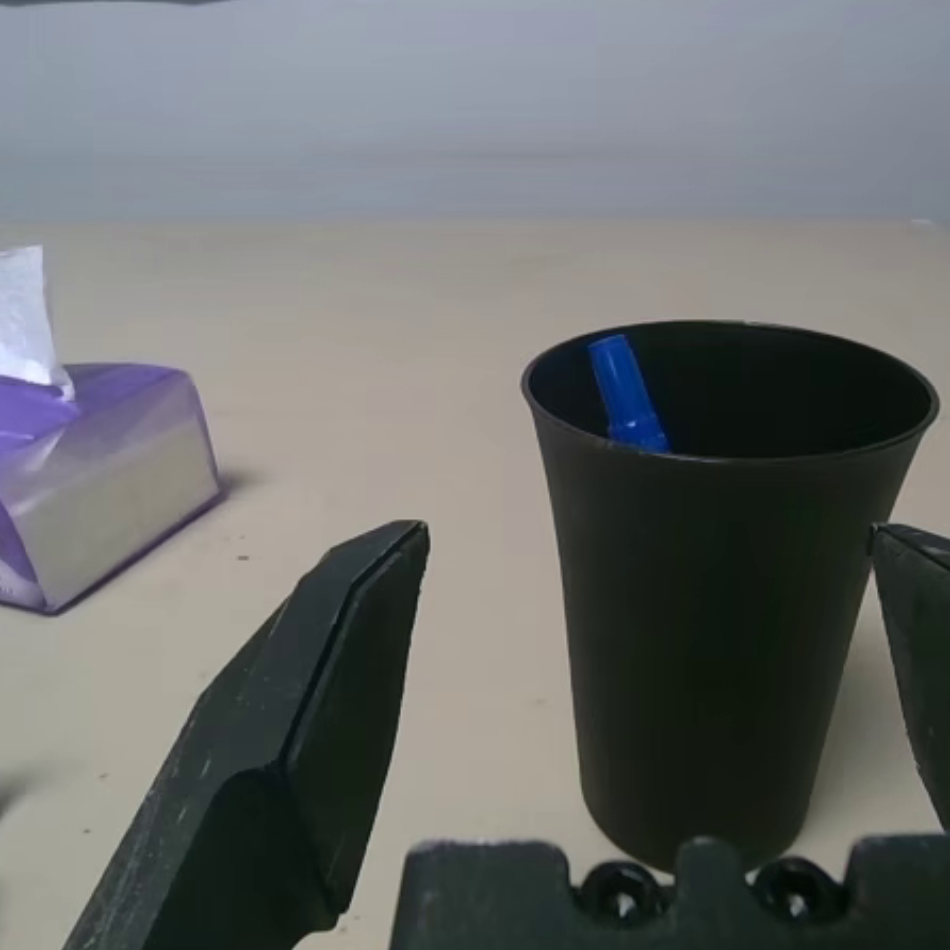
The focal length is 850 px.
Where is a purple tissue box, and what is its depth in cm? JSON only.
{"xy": [28, 493], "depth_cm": 29.2}
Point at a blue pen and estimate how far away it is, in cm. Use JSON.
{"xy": [635, 422], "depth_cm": 19.1}
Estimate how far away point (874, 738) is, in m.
0.252
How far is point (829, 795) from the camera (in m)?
0.232
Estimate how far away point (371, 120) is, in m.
1.165
